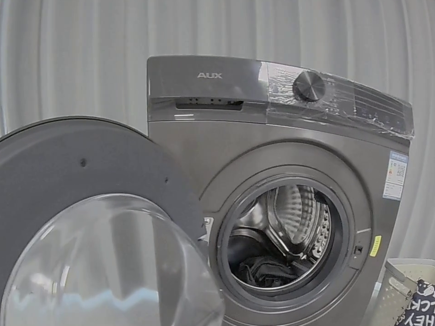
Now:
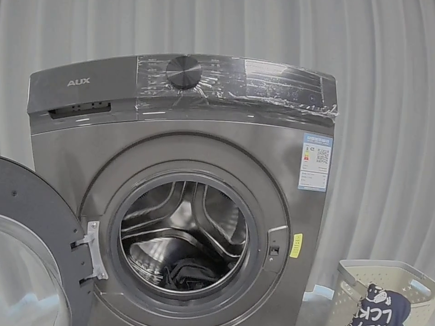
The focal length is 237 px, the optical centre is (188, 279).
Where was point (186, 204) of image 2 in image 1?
[258, 205]
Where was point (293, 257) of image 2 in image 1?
[372, 256]
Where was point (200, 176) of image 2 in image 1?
[311, 181]
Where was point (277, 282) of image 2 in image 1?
[356, 278]
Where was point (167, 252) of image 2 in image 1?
[231, 250]
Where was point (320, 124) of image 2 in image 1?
[401, 144]
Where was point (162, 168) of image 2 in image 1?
[280, 170]
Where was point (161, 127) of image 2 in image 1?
[286, 133]
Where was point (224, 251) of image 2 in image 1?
[287, 250]
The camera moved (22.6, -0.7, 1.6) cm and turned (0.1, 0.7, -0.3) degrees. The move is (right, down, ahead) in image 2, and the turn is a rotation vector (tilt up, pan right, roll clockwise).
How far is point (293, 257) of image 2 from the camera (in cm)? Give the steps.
Match in image 1: (372, 256)
Lens distortion: too large to triangulate
Estimated depth: about 49.6 cm
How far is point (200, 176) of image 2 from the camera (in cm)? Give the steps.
Match in image 1: (311, 181)
Lens distortion: too large to triangulate
Estimated depth: about 41.4 cm
